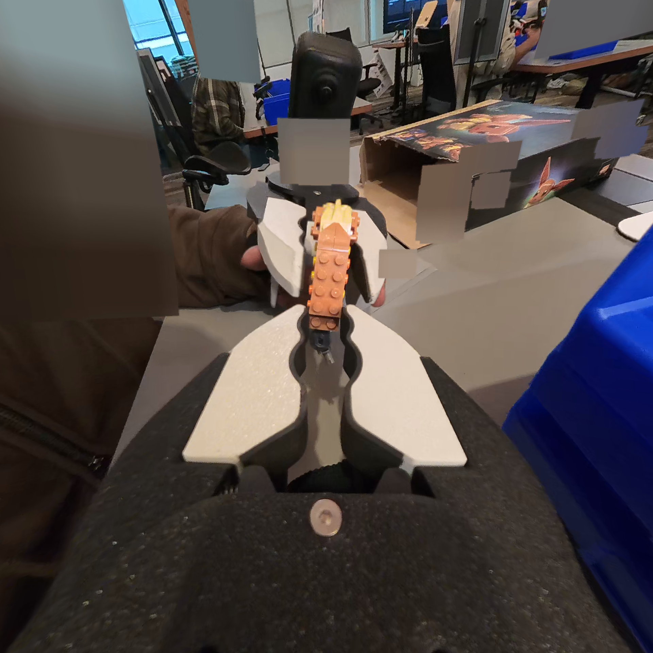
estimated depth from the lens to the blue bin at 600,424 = 10 cm
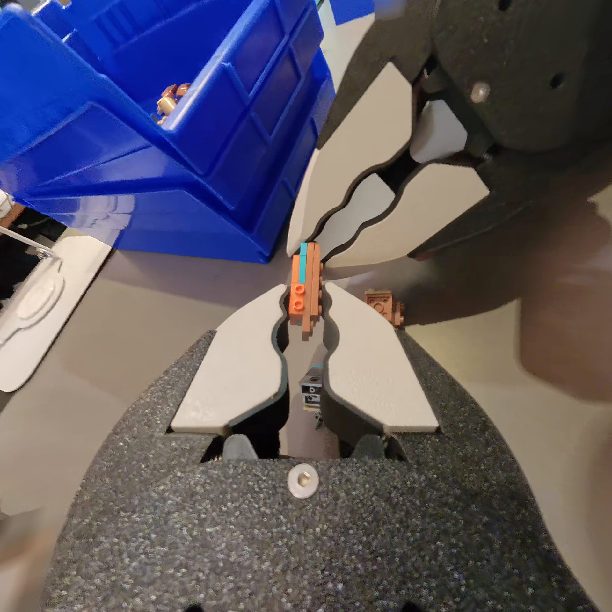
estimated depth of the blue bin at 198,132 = 14 cm
